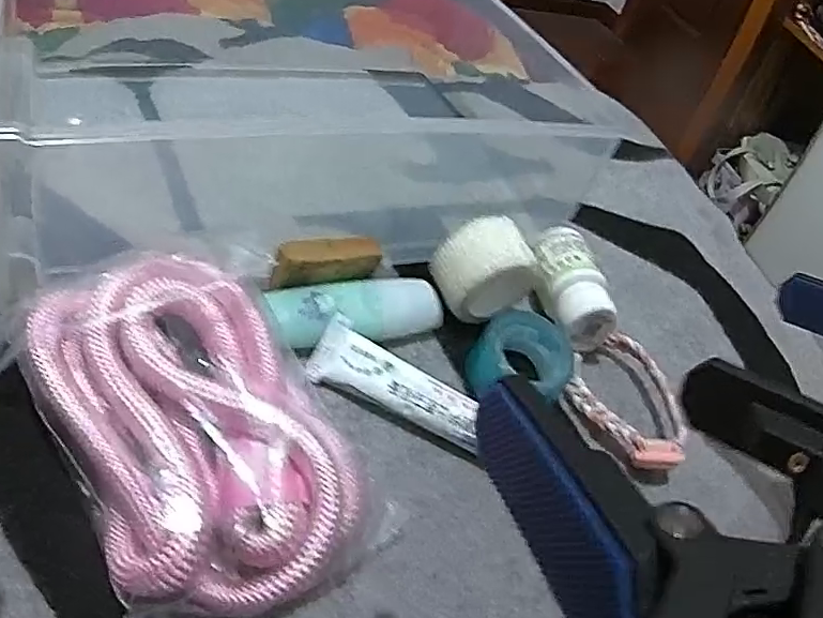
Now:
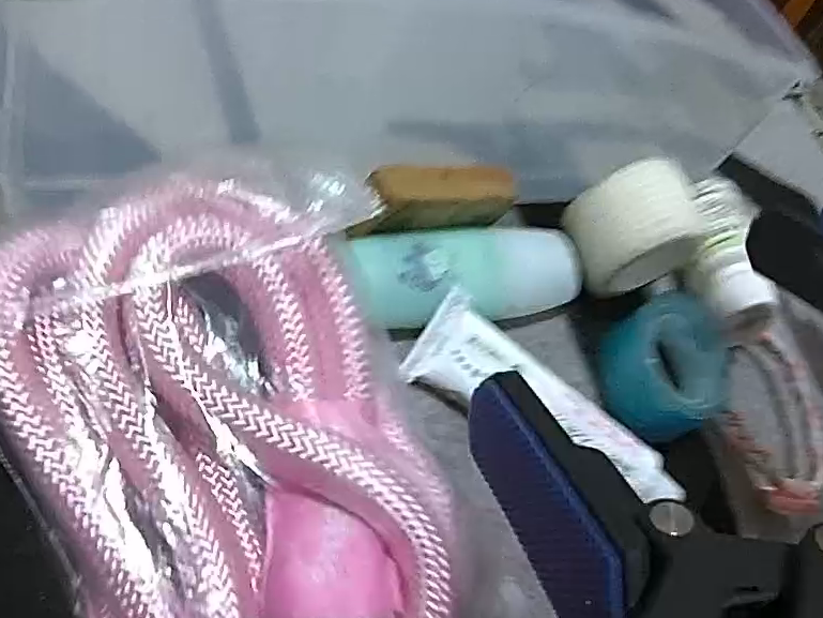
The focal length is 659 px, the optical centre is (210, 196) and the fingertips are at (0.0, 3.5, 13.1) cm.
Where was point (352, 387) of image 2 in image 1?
[267, 375]
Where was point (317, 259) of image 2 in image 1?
[240, 298]
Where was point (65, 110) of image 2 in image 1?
[69, 218]
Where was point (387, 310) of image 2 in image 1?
[292, 336]
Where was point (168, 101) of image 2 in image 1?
[136, 208]
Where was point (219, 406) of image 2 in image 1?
[182, 384]
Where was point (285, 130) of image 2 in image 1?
[221, 221]
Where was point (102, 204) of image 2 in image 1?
[100, 271]
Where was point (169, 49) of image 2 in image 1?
[137, 175]
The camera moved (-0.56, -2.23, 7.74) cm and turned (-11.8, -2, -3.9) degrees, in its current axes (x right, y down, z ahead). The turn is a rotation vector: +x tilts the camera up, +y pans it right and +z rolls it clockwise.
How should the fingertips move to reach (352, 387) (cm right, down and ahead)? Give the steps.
In image 1: (267, 375)
Lens distortion: small
With the camera's turn undone = (267, 375) rotated by (11.8, 2, 3.9) degrees = (281, 240)
Shift in y = 240 - 387 = -147 px
Pixels from centre = 240 - 196 = 44 px
Depth = (focal length * move down - pixels from centre * move ahead) / shift = (659 * (-2.23) - 44 * 7.74) / (-147) = (-1469.57 - 340.56) / (-147) = -1810.13 / (-147) = 12.3 cm
Right of the camera ≈ 2.8 cm
Down from the camera ≈ 3.7 cm
Offset = (right, down, depth) - fingertips = (2.8, 3.7, 12.3) - (0.0, 3.5, 13.1) = (2.8, 0.2, -0.8) cm
If I closed now, would that point be between the fingertips? maybe
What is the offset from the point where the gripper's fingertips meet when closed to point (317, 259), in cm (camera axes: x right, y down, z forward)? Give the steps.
In image 1: (240, 298)
Lens distortion: small
With the camera's turn undone = (240, 298) rotated by (11.8, 2, 3.9) degrees = (260, 164)
Shift in y = 164 - 259 = -95 px
Pixels from centre = 164 - 196 = -32 px
Depth = (focal length * move down - pixels from centre * move ahead) / shift = (659 * (-2.23) - (-32) * 7.74) / (-95) = (-1469.57 - (-247.68)) / (-95) = -1221.89 / (-95) = 12.9 cm
Right of the camera = (x - centre x) * depth / focal length = (317 - 210) * 12.9 / 659 = 2.1 cm
Down from the camera = (y - centre y) * depth / focal length = (259 - 196) * 12.9 / 659 = 1.2 cm
Offset = (right, down, depth) - fingertips = (2.1, 1.2, 12.9) - (0.0, 3.5, 13.1) = (2.1, -2.3, -0.2) cm
If I closed now, would that point be between the fingertips? no
